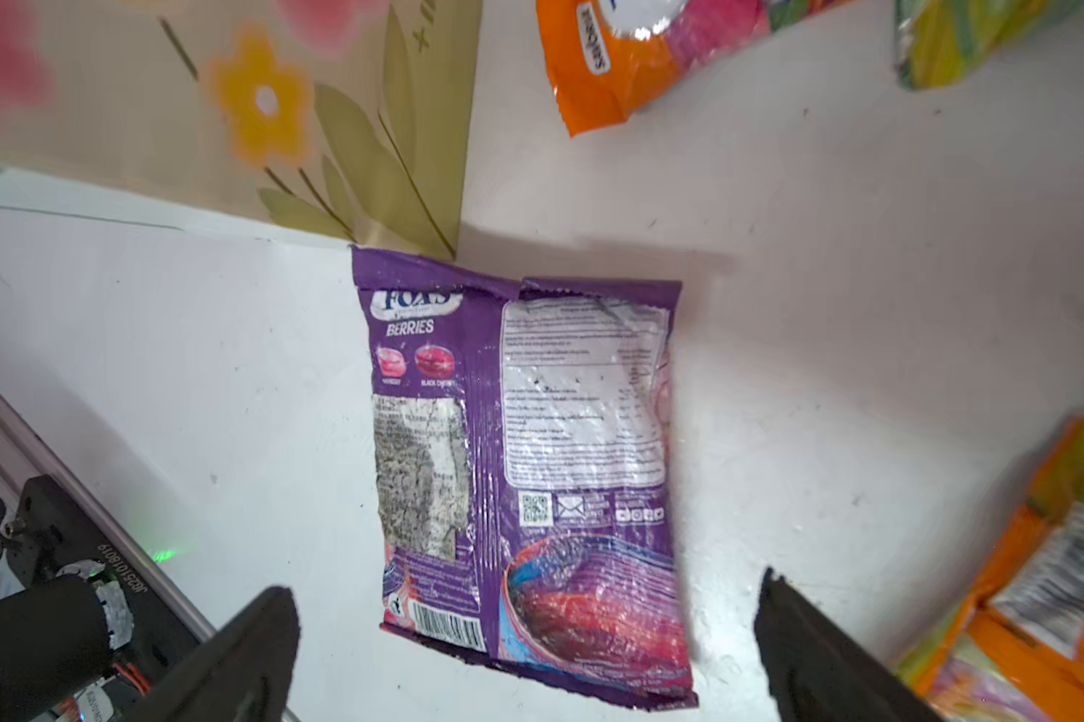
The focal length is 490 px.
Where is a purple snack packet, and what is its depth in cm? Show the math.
Position in the image: (520, 376)
Endpoints: (516, 282), (532, 677)
Span in pixels = √((532 - 516)² + (677 - 282)²) = 395 px
Real span ≈ 13.9 cm
Distance = focal length × real span / span in pixels = 490 × 13.9 / 395 = 17.2 cm
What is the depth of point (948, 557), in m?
0.153
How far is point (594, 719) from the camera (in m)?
0.198
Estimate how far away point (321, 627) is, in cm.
24.7
